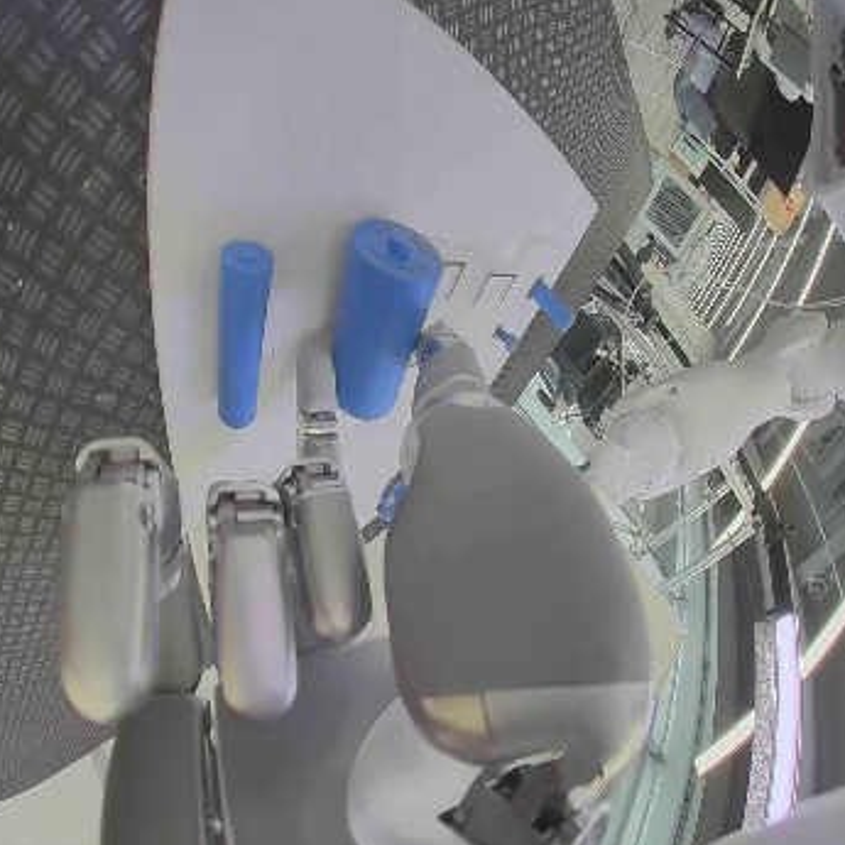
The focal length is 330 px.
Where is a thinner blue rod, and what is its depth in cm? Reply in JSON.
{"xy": [238, 331], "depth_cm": 8.4}
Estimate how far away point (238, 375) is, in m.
0.094
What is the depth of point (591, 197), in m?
0.246
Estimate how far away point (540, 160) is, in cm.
15.0
